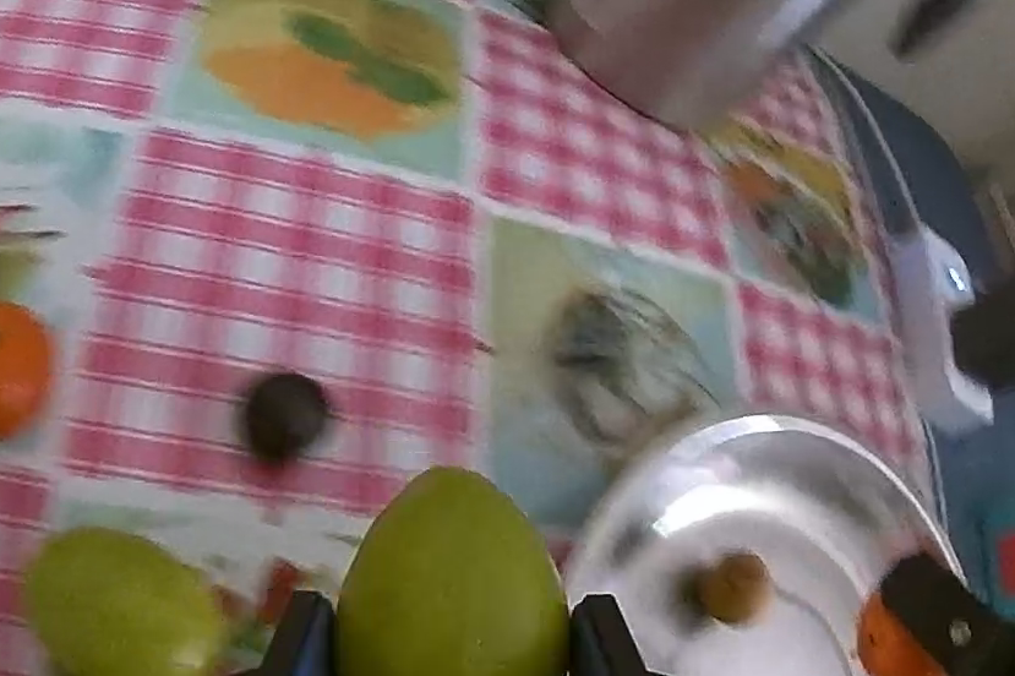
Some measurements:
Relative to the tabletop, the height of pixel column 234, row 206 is 0 centimeters.
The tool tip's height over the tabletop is 8 centimeters.
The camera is 20 centimeters above the tabletop.
